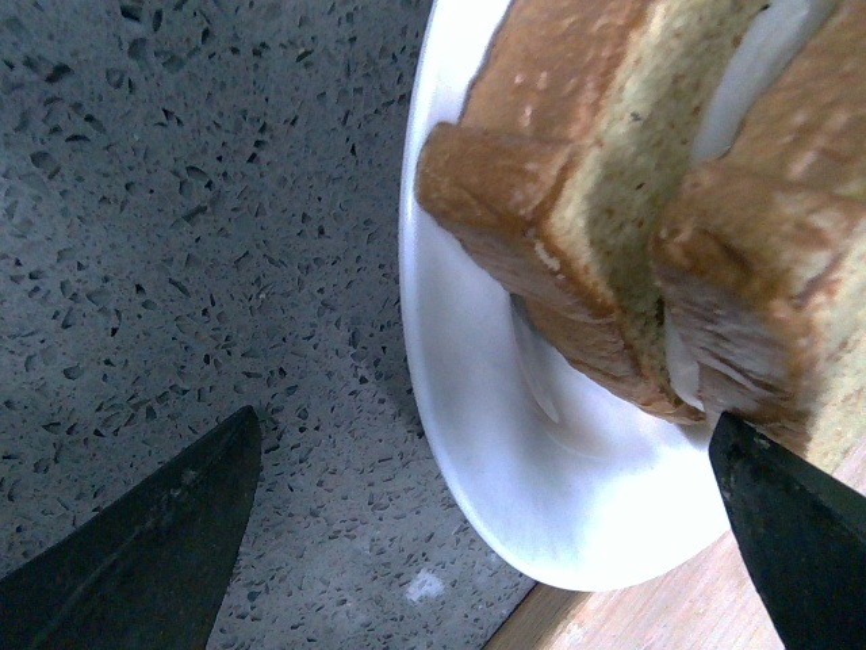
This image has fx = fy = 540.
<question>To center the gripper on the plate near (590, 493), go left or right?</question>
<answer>Right.</answer>
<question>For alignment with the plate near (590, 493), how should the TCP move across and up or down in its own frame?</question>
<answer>Right: 1.2 inches; down: 1.4 inches.</answer>
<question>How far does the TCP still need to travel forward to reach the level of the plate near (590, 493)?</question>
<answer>0.7 inches.</answer>
